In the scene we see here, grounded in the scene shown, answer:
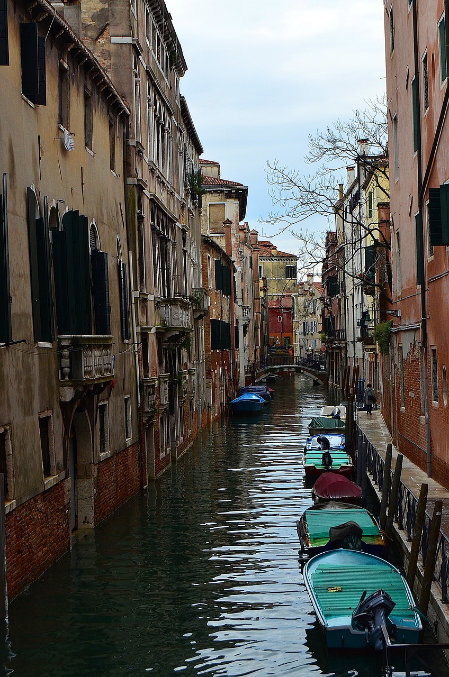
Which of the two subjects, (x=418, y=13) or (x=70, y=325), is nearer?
(x=70, y=325)

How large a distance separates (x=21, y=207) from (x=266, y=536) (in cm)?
807

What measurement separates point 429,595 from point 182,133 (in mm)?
22719

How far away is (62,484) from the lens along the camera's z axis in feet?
45.6

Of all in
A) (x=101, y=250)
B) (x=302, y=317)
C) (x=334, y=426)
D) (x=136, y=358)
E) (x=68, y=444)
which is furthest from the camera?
(x=334, y=426)

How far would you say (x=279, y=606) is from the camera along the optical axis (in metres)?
11.8

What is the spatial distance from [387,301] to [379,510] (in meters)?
9.10

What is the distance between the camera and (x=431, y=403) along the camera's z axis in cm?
1652

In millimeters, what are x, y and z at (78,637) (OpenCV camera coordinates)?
(-1795, 3672, 10508)

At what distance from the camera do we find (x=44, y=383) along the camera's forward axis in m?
12.9

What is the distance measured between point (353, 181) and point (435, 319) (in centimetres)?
3221

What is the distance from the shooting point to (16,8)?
11.9m

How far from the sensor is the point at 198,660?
31.9 ft

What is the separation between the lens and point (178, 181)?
92.6ft

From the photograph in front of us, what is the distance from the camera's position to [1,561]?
34.7 feet

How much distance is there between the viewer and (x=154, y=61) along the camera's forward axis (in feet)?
78.1

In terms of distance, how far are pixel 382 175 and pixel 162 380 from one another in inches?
632

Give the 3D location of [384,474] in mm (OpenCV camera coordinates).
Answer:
(3089, 2638, 16578)

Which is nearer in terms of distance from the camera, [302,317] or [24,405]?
[24,405]

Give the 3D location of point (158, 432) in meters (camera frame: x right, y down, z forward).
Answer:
(-1.77, 2.52, 23.00)

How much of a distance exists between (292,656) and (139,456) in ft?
36.4

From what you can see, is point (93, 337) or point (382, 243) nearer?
point (93, 337)

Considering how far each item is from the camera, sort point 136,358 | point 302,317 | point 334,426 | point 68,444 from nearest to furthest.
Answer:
point 68,444 → point 136,358 → point 302,317 → point 334,426
